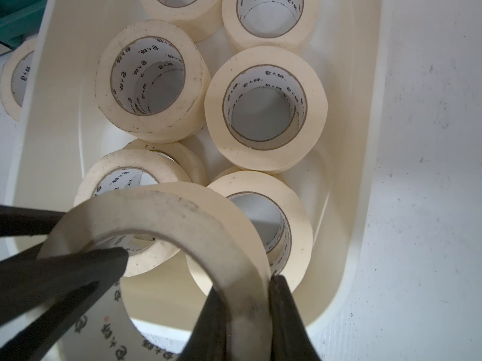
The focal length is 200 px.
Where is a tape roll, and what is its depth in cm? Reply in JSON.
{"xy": [153, 75], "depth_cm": 26.5}
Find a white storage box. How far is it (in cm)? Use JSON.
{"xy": [68, 137], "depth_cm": 24.2}
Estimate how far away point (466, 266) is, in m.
0.237
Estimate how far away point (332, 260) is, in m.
0.184
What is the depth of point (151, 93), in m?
0.280
